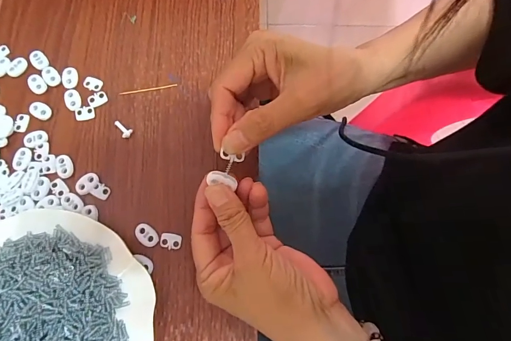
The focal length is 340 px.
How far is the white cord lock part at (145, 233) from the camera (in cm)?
30.5
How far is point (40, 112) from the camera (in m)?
0.34
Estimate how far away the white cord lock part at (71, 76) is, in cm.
34.8
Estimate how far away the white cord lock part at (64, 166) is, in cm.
32.4
